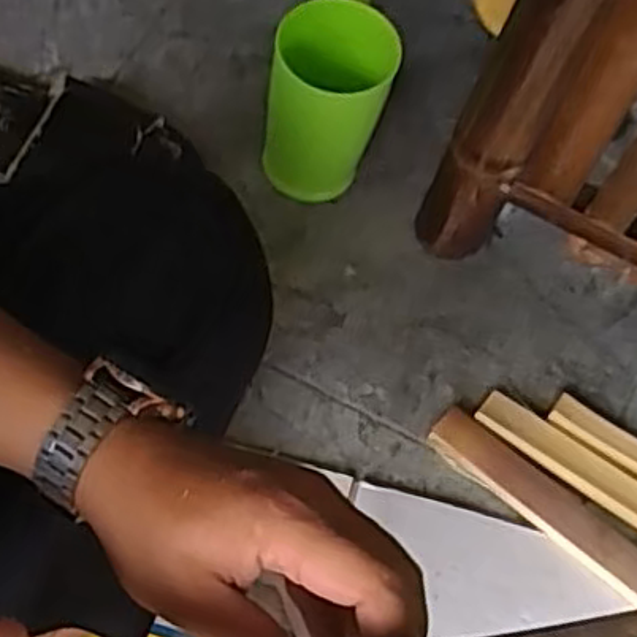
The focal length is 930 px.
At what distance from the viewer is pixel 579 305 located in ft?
2.604

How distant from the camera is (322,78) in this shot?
0.730 m

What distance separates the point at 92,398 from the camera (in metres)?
0.361

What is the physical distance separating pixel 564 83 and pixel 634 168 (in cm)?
7.6

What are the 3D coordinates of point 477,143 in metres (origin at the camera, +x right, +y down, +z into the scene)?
(0.105, -0.116, 0.697)

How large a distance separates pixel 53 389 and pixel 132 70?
54.8 centimetres

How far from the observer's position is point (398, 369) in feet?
2.432

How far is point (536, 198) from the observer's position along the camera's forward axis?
2.322ft

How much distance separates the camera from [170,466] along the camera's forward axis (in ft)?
1.110

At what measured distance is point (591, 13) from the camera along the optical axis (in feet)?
1.954

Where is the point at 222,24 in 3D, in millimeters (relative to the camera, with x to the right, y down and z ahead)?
(-91, -257, 885)

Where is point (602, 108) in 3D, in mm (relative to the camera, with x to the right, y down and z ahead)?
(171, -124, 638)

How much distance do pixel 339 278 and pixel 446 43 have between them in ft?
0.898

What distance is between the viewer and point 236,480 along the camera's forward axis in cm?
32.8

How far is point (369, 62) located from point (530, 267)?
21.2cm

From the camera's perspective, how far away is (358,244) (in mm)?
797
